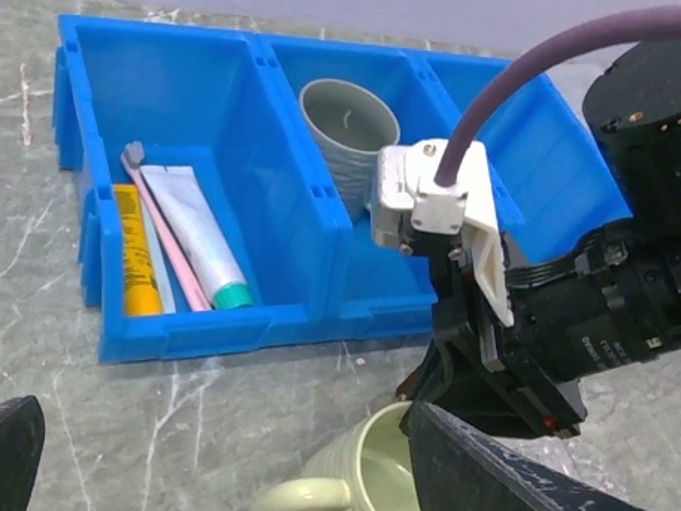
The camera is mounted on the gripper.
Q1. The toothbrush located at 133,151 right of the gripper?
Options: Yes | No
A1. No

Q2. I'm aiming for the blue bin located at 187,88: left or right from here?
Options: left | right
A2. left

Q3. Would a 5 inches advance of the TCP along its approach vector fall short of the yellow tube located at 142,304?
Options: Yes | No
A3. Yes

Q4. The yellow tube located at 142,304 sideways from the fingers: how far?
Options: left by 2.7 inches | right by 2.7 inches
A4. left by 2.7 inches

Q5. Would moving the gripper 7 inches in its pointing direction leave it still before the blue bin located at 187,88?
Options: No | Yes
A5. Yes

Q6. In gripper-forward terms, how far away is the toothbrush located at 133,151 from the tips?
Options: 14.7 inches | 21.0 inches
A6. 14.7 inches

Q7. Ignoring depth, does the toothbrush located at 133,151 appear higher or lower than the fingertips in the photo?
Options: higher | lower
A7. higher

